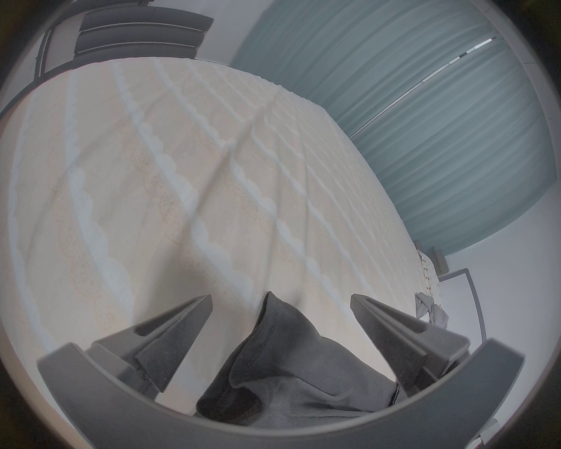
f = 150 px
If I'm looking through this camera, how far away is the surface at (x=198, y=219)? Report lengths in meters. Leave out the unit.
0.113
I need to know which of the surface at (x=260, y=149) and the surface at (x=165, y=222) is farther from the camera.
surface at (x=260, y=149)
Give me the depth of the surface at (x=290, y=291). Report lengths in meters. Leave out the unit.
0.141
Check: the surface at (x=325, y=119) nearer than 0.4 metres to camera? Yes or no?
No.
